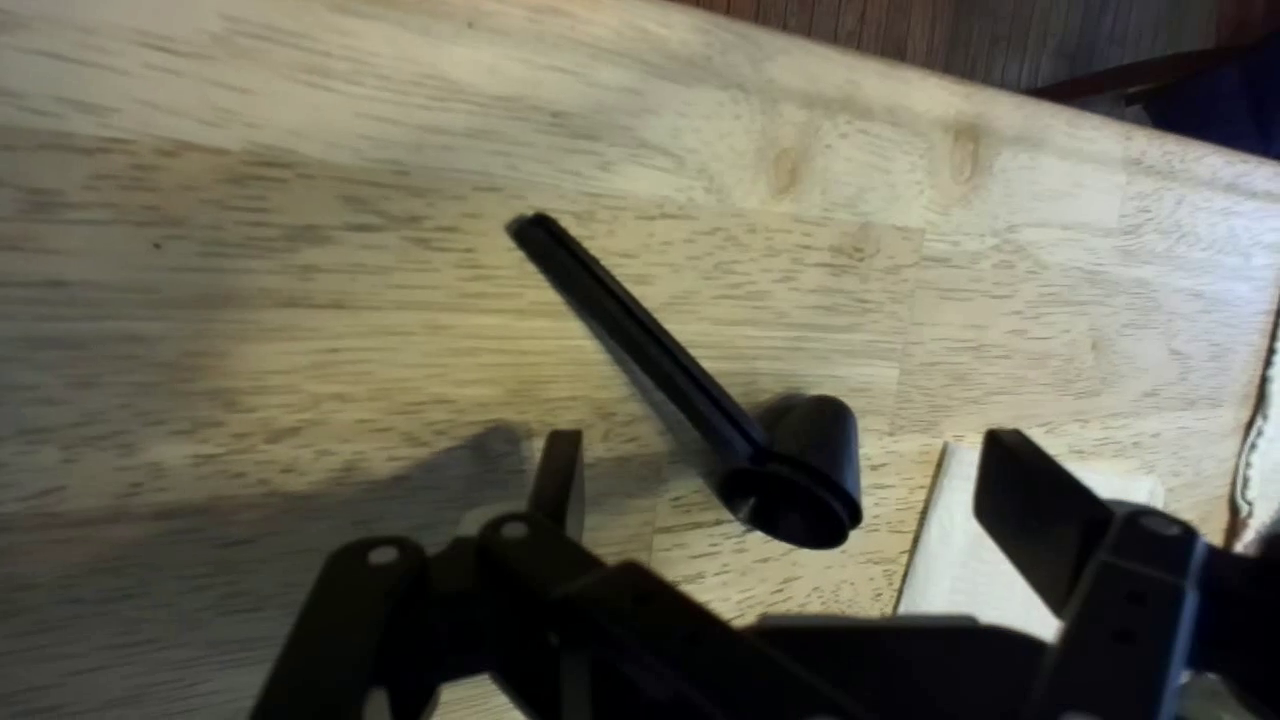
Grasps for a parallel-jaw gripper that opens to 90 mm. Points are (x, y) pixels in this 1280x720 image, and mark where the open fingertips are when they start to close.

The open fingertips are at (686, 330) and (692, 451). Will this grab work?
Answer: No

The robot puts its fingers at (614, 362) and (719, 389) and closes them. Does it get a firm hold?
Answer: No

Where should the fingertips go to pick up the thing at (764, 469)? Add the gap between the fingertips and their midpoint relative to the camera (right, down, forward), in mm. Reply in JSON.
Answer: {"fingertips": [[639, 459], [715, 314]], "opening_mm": 39, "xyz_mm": [8, 5, 174]}

